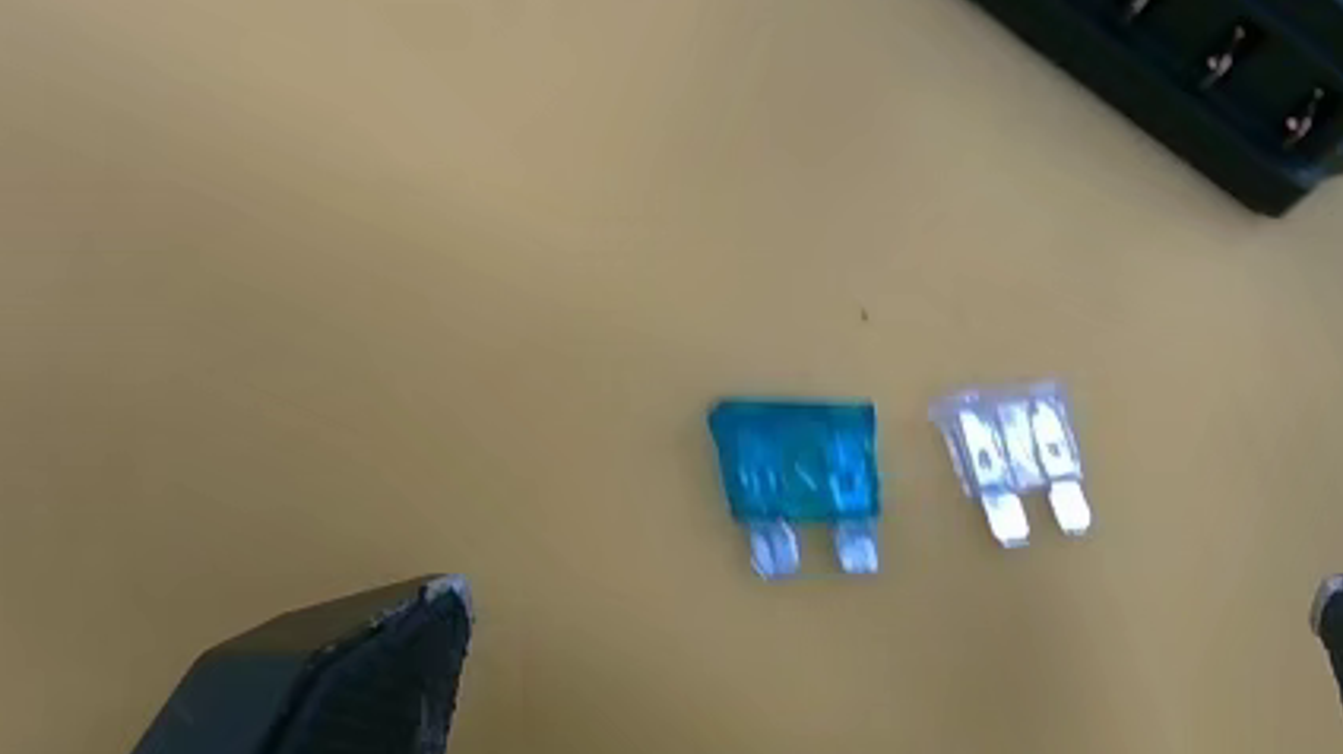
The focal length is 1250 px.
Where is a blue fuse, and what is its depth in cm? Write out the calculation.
Pixel: (793, 457)
Opposite edges: (793, 404), (799, 569)
Size in pixels = √((799 − 793)² + (569 − 404)²) = 165 px
Actual size ≈ 1.8 cm
Distance = focal length × actual size ÷ size in pixels = 1250 × 1.8 ÷ 165 = 13.6 cm
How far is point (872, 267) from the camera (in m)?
0.158
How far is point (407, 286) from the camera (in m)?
0.126
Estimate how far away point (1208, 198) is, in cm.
20.2
